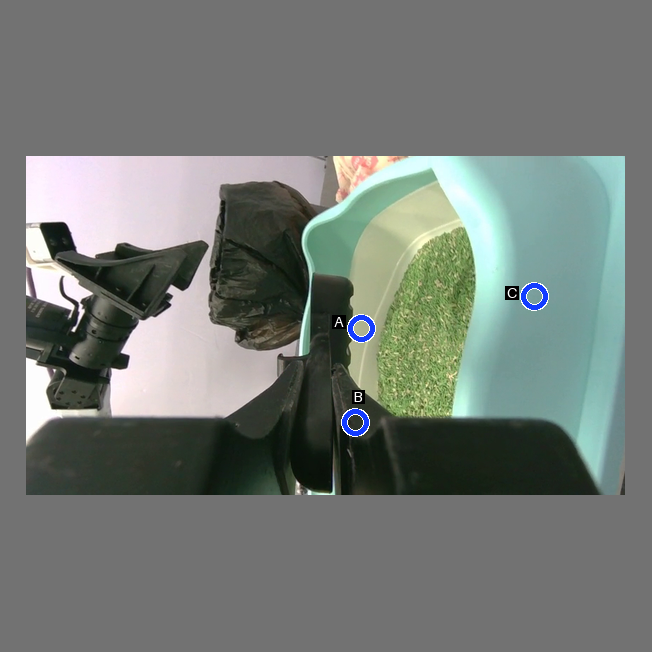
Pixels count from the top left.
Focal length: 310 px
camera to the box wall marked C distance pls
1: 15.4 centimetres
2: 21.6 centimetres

1

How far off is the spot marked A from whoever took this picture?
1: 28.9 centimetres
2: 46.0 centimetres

2

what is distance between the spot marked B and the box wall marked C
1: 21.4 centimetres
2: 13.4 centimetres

2

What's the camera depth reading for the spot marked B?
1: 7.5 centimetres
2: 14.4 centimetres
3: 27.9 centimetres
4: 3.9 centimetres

1

